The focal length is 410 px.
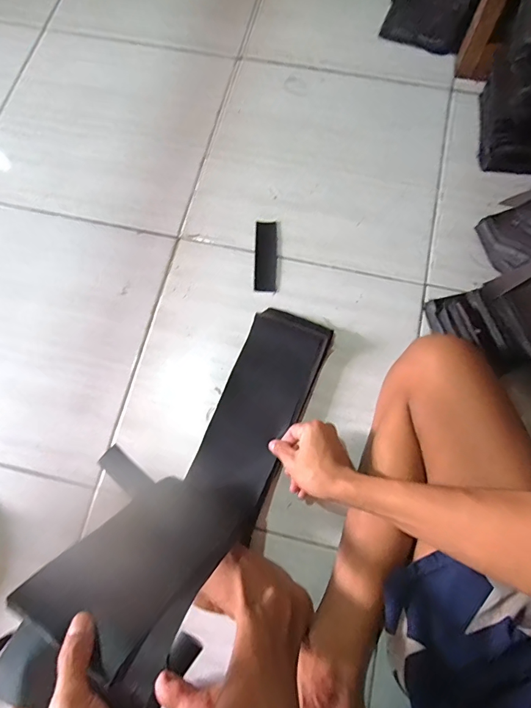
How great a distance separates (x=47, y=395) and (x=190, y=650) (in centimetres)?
38.8

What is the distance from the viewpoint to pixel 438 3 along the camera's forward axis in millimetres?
679

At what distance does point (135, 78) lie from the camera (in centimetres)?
75.6

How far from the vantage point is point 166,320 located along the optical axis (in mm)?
630

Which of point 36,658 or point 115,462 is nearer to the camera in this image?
point 36,658

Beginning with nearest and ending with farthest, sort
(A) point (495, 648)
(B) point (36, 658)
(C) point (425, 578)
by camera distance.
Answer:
1. (B) point (36, 658)
2. (A) point (495, 648)
3. (C) point (425, 578)

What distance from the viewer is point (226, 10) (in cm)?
81.7

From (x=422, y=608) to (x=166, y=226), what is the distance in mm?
627

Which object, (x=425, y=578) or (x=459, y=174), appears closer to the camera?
(x=425, y=578)

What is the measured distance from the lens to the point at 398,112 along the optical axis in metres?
0.734

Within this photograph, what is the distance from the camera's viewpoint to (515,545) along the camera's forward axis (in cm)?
35.5

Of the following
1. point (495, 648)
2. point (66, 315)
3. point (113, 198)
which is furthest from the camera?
point (113, 198)

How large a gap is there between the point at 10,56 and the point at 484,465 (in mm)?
1059

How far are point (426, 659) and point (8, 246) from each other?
795 millimetres

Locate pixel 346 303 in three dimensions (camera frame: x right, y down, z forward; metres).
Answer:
(0.124, -0.078, 0.630)

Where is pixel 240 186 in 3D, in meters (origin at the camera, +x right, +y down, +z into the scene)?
(-0.041, -0.279, 0.683)

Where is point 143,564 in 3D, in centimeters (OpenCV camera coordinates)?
(-11.7, 20.2, 39.3)

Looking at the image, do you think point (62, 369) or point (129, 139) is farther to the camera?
point (129, 139)

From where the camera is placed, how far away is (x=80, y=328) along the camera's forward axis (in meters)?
0.622

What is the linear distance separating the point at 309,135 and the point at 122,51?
0.402 metres

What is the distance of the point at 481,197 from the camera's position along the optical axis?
2.207ft

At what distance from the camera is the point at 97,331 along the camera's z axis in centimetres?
62.1

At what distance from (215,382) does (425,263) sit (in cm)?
37.2
